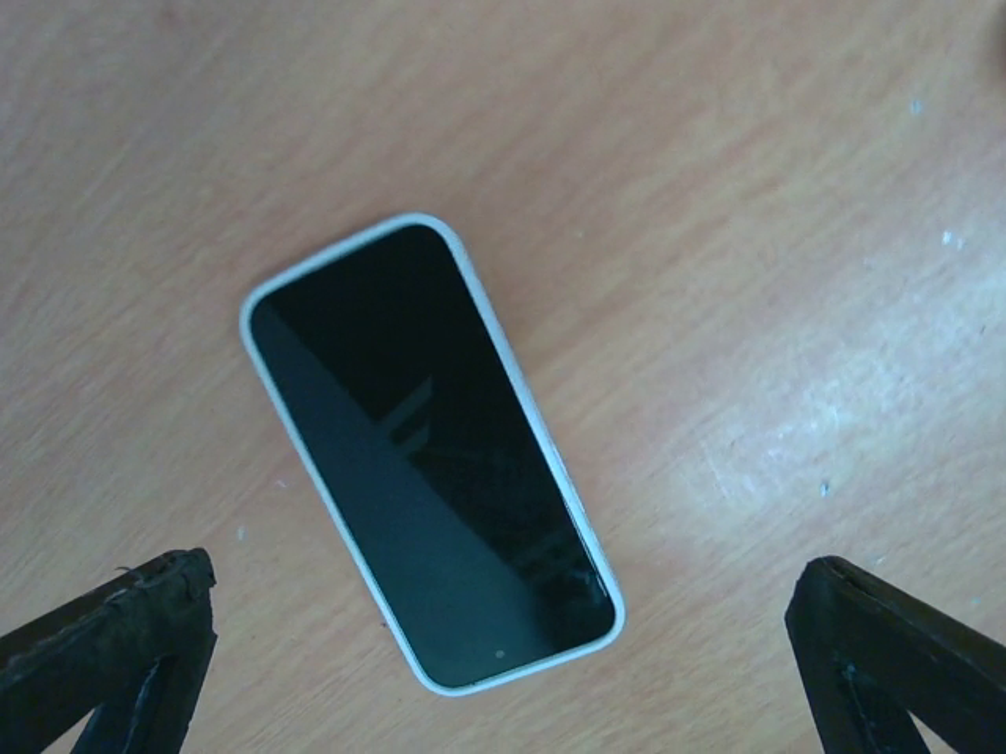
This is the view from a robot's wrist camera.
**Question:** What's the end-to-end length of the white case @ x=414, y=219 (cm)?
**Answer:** approximately 15 centimeters

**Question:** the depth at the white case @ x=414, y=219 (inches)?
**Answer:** approximately 7 inches

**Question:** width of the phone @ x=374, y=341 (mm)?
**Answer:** approximately 75 millimeters

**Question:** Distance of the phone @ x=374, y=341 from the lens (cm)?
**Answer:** approximately 19 centimeters

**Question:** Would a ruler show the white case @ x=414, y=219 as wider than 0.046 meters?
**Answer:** yes

